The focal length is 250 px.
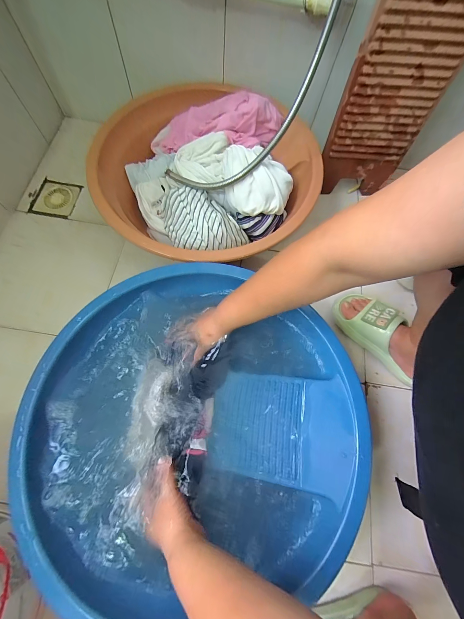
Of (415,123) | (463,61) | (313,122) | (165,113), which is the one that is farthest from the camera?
(313,122)

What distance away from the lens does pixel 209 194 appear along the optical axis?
1.810 ft

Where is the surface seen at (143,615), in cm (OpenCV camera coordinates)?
(-10.5, 36.0, 29.2)

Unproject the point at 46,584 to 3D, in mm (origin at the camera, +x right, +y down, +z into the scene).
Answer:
(-217, 322, 290)

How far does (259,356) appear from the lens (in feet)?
1.395

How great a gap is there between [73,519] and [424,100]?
0.953 meters

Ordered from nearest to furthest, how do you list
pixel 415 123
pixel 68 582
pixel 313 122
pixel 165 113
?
pixel 68 582, pixel 415 123, pixel 165 113, pixel 313 122

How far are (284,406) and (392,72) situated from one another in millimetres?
649

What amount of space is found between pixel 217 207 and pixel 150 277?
0.713ft

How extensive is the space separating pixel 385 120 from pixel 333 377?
57.1cm

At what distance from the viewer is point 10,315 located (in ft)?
1.817

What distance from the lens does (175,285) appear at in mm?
449

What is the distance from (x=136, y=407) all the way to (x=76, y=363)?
0.120m

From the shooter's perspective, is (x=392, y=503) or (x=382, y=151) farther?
(x=382, y=151)

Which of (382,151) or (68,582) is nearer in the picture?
(68,582)

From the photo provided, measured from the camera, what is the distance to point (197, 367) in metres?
0.410

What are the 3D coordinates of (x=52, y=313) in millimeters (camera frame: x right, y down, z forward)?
(-409, 9, 565)

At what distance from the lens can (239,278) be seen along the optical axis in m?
0.439

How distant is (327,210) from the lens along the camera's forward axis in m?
0.759

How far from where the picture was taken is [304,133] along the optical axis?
55.0cm

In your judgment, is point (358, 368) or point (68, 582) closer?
point (68, 582)

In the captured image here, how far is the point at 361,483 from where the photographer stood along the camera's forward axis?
337 mm

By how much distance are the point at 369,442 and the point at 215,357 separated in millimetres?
257
